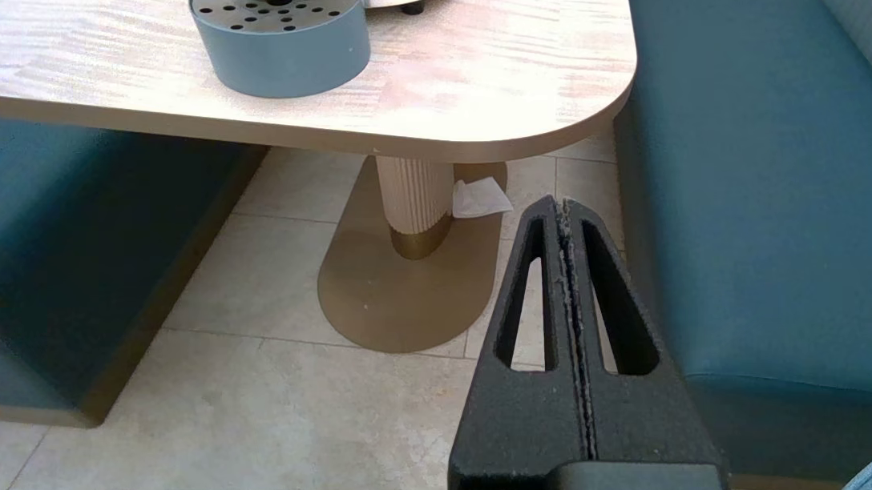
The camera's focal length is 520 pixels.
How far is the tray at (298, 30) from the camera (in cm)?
35.6
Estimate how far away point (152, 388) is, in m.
0.944
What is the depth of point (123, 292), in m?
0.878
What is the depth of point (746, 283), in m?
0.655
